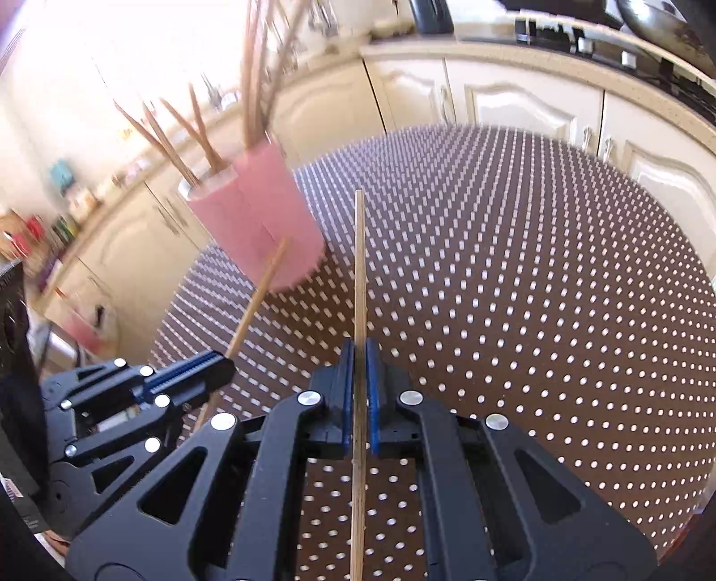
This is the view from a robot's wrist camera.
Under 500 mm from the camera, pixel (352, 229)?
yes
how far apart pixel (352, 229) and pixel (425, 372)
No need to be exact. Tell me briefly.
distance from pixel (352, 229) to pixel (425, 372) is roughly 137 mm
Relative to the camera, is pixel (480, 166) nearer than pixel (508, 304)?
no
